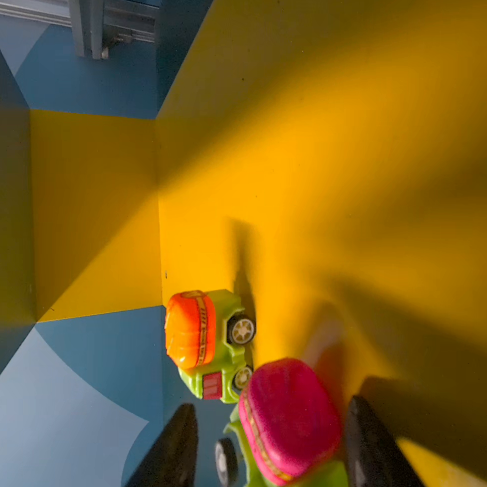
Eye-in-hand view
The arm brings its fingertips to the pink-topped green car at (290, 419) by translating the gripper 0.7 cm to the right, 0.1 cm up and 0.1 cm forward.
